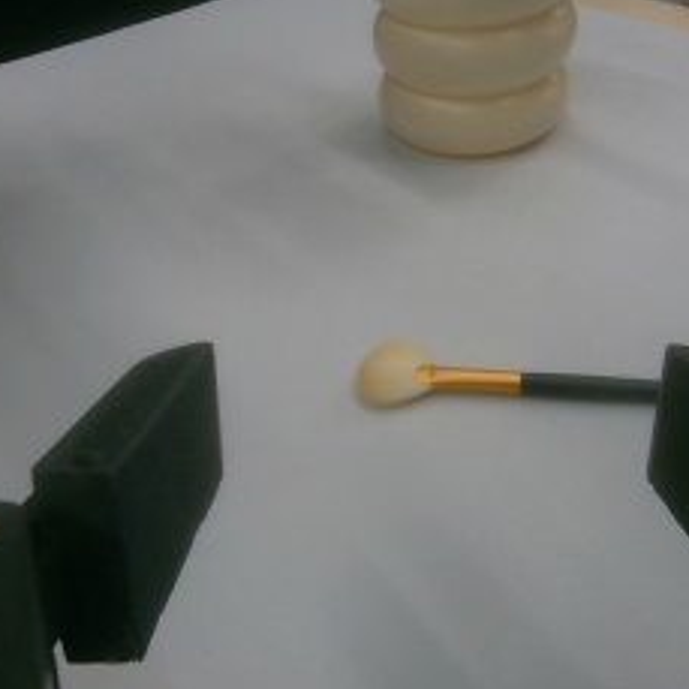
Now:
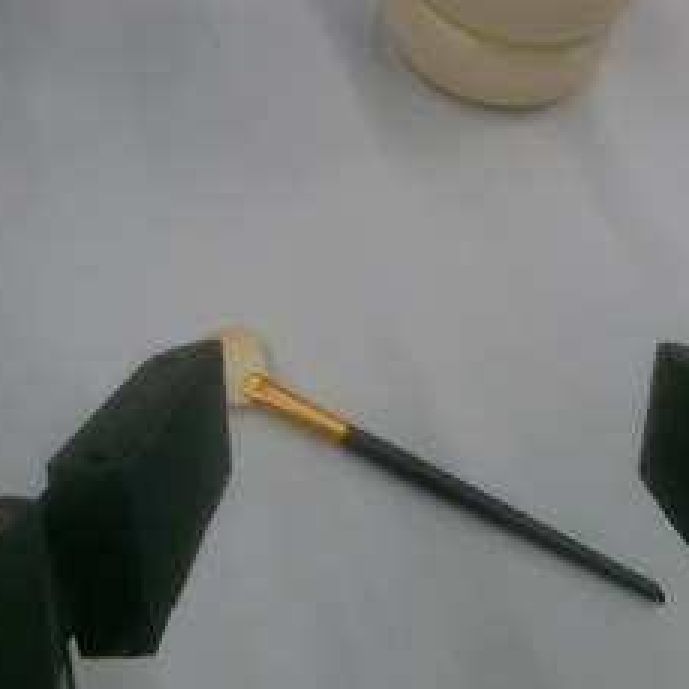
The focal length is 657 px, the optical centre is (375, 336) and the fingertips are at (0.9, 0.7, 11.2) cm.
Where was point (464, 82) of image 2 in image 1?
[465, 141]
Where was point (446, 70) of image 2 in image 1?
[450, 136]
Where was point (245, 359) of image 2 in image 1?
[409, 357]
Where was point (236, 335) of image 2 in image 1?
[394, 343]
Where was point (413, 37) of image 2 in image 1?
[413, 123]
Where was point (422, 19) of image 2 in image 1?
[416, 105]
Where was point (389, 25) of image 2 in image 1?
[389, 125]
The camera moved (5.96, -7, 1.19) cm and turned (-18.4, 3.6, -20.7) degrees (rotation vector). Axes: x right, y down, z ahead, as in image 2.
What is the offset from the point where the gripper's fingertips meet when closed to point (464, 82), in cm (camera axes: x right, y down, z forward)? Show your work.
In image 1: (465, 141)
Lens distortion: small
Without the rotation = (465, 141) rotated by (18.4, -3.6, 20.7) degrees = (548, -67)
Disparity in y = -67 - 82 = -149 px
Pixels from centre = -67 - 336 = -403 px
Depth = (focal length * move down - pixels from centre * move ahead) / disparity = (657 * (-7) - (-403) * 1.19) / (-149) = (-4599 - (-479.57)) / (-149) = -4119.43 / (-149) = 27.6 cm
Right of the camera = (x - centre x) * depth / focal length = (464 - 375) * 27.6 / 657 = 3.7 cm
Down from the camera = (y - centre y) * depth / focal length = (82 - 336) * 27.6 / 657 = -10.7 cm
Offset = (right, down, depth) - fingertips = (3.7, -10.7, 27.6) - (0.9, 0.7, 11.2) = (2.8, -11.4, 16.4) cm
Is that point where the fingertips would close? no
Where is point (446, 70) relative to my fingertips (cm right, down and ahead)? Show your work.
In image 1: (450, 136)
Lens distortion: small
Without the rotation = (450, 136) rotated by (18.4, -3.6, 20.7) degrees = (535, -80)
Disparity in y = -80 - 70 = -150 px
Pixels from centre = -80 - 336 = -416 px
Depth = (focal length * move down - pixels from centre * move ahead) / disparity = (657 * (-7) - (-416) * 1.19) / (-150) = (-4599 - (-495.04)) / (-150) = -4103.96 / (-150) = 27.4 cm
Right of the camera = (x - centre x) * depth / focal length = (446 - 375) * 27.4 / 657 = 3.0 cm
Down from the camera = (y - centre y) * depth / focal length = (70 - 336) * 27.4 / 657 = -11.1 cm
Offset = (right, down, depth) - fingertips = (3.0, -11.1, 27.4) - (0.9, 0.7, 11.2) = (2.1, -11.8, 16.2) cm
Is that point where the fingertips would close? no
